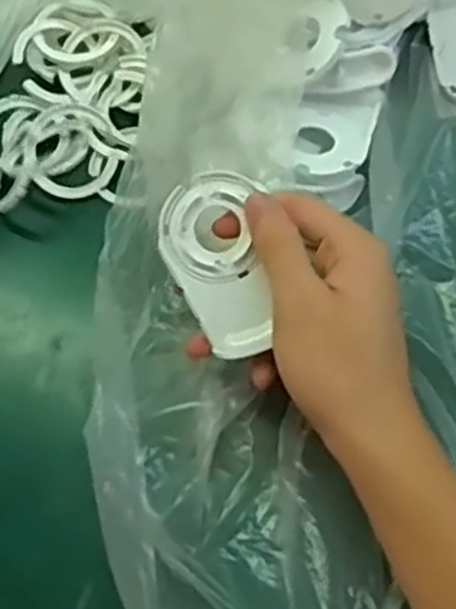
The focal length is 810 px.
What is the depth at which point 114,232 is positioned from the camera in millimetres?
399

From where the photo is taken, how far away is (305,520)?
13.98 inches

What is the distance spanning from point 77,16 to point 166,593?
319mm

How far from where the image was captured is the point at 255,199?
0.354m

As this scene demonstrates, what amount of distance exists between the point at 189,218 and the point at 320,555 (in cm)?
15.7

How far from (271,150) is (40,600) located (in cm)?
23.6

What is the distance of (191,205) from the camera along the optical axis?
372 mm

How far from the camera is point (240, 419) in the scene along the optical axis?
15.22 inches

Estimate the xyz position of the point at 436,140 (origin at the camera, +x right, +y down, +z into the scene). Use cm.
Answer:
(10.8, -8.5, 41.5)

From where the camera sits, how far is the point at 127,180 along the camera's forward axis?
405 millimetres

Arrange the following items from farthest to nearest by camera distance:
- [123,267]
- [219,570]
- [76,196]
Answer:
[76,196] > [123,267] > [219,570]

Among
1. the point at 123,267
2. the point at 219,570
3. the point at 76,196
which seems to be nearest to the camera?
the point at 219,570

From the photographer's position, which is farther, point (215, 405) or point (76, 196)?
point (76, 196)

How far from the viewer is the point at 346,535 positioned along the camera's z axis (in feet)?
1.168

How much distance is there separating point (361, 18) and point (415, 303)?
0.527ft

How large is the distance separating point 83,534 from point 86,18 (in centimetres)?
28.8

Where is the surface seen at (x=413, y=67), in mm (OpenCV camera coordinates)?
(107, -137, 462)

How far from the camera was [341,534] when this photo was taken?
356 mm

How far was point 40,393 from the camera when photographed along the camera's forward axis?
40.3cm

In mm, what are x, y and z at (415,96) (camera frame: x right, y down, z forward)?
(104, -115, 444)

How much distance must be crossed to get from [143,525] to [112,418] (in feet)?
0.152

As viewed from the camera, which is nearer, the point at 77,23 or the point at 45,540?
the point at 45,540

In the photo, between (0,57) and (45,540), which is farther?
(0,57)
